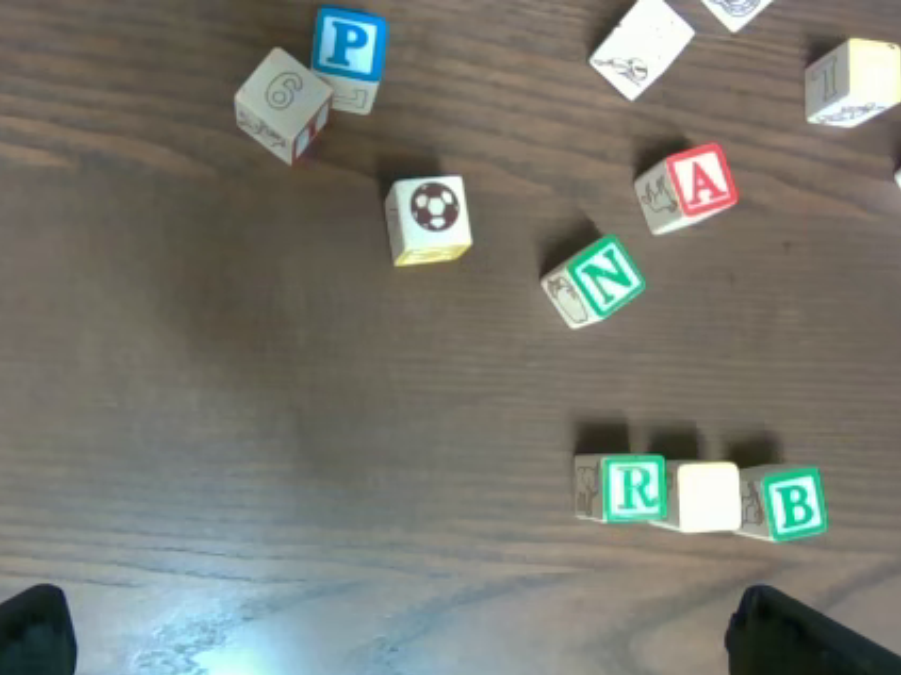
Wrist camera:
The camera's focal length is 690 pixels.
Operator: For a person standing where the camera is and facing the same way, which hand, left or right, is farther from the block near (855, 81)?
Robot: Left
Operator: An arrow drawn on the photo from the green-lettered cube near (618, 480) to the block near (855, 81) points which way horizontally, right or left?
Robot: Right
Operator: Which way should the wrist camera pan, left or right, to push the green-lettered cube near (618, 480) out of the image soonest?
Robot: Left
